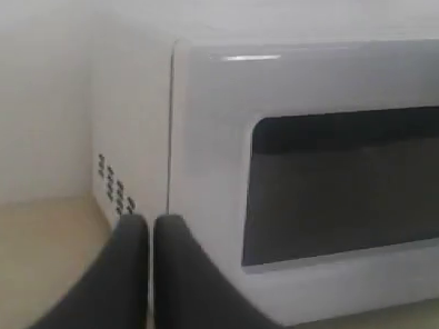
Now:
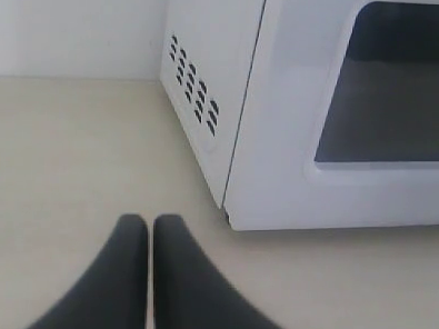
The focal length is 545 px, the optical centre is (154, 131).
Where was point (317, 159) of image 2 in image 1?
[244, 264]
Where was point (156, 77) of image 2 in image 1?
[88, 193]
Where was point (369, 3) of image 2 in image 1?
[262, 120]
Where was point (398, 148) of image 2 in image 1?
[317, 242]
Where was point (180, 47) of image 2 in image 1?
[107, 165]
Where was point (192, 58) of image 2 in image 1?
[118, 175]
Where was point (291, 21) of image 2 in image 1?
[196, 141]
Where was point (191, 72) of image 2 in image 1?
[119, 189]
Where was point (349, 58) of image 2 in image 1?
[255, 166]
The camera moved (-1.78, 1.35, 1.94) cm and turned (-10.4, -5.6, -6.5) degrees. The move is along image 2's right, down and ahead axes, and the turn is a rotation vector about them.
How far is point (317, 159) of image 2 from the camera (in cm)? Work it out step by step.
In image 1: (244, 264)
Lens distortion: small
Corrected for the turn = (244, 264) rotated by (10.4, 5.6, 6.5) degrees = (286, 176)
Parallax in x = 286 - 317 = -31 px
Pixels from centre = 286 - 154 = 132 px
Depth = (focal length * move right - pixels from centre * move ahead) / parallax = (545 * (-1.78) - 132 * 1.94) / (-31) = (-970.1 - 256.08) / (-31) = -1226.18 / (-31) = 39.6 cm
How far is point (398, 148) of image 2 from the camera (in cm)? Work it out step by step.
In image 1: (317, 242)
Lens distortion: small
Corrected for the turn = (317, 242) rotated by (10.4, 5.6, 6.5) degrees = (364, 165)
Parallax in x = 364 - 398 = -34 px
Pixels from centre = 364 - 154 = 210 px
Depth = (focal length * move right - pixels from centre * move ahead) / parallax = (545 * (-1.78) - 210 * 1.94) / (-34) = (-970.1 - 407.4) / (-34) = -1377.5 / (-34) = 40.5 cm
